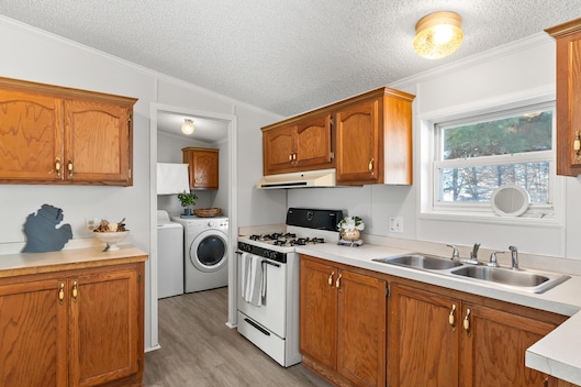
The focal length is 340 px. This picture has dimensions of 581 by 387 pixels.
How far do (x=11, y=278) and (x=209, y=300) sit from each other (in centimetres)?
252

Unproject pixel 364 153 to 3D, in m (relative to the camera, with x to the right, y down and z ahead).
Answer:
(0.54, -0.29, 2.47)

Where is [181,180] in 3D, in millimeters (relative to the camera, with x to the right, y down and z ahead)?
(-1640, -188, 5043)

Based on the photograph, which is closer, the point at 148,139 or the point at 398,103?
the point at 398,103

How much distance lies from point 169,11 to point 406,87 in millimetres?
1754

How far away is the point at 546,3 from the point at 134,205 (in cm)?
304

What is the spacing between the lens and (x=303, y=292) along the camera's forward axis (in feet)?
8.75

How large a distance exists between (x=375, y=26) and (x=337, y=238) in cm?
174

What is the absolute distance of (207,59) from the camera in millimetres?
2691

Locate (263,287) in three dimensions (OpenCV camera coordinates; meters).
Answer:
(-0.24, 0.81, 2.88)

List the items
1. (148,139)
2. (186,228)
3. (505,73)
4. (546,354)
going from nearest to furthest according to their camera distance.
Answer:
1. (546,354)
2. (505,73)
3. (148,139)
4. (186,228)

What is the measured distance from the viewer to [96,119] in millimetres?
2488

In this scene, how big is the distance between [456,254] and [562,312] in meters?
0.85

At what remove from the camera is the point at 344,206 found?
3.12m

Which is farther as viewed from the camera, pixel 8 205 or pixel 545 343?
pixel 8 205

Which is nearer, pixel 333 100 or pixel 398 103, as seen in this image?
pixel 398 103

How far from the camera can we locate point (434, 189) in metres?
2.56

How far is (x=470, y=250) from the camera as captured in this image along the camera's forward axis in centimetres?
221

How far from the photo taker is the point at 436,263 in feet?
7.60

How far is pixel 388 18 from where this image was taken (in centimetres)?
186

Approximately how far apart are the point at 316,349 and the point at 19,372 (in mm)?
1900

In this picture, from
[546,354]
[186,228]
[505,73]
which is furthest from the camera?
[186,228]

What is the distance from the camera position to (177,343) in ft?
10.1
